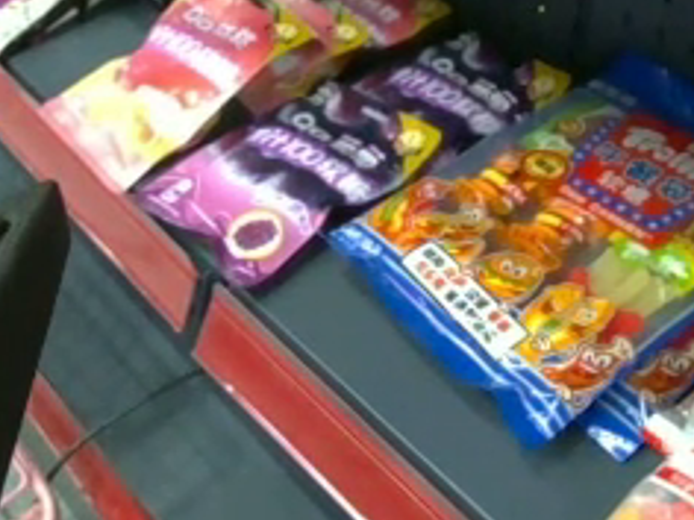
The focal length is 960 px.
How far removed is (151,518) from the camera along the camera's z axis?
2.960ft

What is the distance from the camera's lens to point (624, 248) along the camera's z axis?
1.592ft

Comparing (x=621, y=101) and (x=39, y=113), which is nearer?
(x=621, y=101)

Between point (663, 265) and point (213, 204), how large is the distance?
9.76 inches

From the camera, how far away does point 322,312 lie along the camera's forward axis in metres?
0.51

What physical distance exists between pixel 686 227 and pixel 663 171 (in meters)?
0.04

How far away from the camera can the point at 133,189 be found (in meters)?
0.60

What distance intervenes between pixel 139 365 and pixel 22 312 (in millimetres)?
928

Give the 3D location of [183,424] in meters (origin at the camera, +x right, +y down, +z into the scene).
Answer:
(-0.160, 0.164, 0.964)

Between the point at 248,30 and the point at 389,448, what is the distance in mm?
307

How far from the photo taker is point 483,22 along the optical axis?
2.342 ft

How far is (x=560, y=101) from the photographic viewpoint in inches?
22.50

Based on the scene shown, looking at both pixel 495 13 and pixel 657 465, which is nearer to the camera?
pixel 657 465

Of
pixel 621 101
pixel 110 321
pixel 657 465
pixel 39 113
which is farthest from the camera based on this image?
pixel 110 321

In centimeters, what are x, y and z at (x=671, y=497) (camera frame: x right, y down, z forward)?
(13.7, 10.0, 40.6)

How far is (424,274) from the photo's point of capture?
18.92 inches

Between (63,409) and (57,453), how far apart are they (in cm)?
4.4

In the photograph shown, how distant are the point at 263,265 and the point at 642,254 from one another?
0.646 ft

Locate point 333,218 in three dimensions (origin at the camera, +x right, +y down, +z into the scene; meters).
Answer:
(-0.007, -0.023, 0.549)

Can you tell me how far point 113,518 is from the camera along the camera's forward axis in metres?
0.91

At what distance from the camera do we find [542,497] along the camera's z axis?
0.43 m

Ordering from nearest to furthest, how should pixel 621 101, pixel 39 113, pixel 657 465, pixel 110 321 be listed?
1. pixel 657 465
2. pixel 621 101
3. pixel 39 113
4. pixel 110 321

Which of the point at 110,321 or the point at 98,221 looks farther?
the point at 110,321
